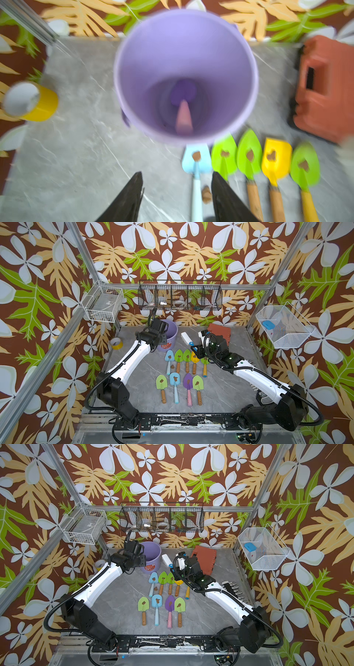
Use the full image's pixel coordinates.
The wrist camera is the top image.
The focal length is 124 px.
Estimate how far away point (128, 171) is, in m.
0.306
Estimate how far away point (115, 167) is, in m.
0.308
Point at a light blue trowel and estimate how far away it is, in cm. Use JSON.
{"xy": [196, 163], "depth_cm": 31.0}
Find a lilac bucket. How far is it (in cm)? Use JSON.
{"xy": [229, 77], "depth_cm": 22.3}
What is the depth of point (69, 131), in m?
0.328
